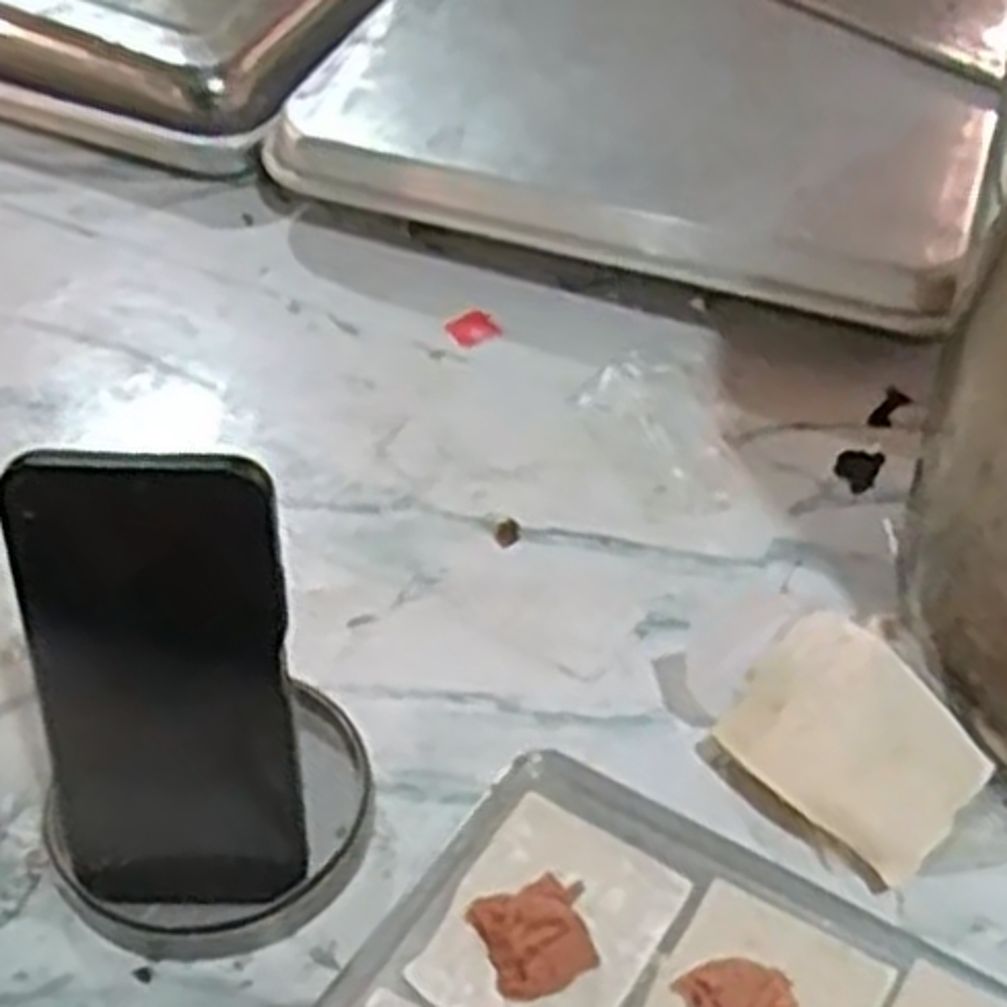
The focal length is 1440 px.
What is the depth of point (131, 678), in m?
0.474
